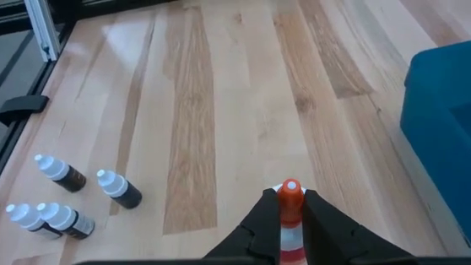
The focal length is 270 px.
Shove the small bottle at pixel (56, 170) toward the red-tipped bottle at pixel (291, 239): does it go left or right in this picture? Right
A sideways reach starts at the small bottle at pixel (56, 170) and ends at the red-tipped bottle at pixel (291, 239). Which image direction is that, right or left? Right
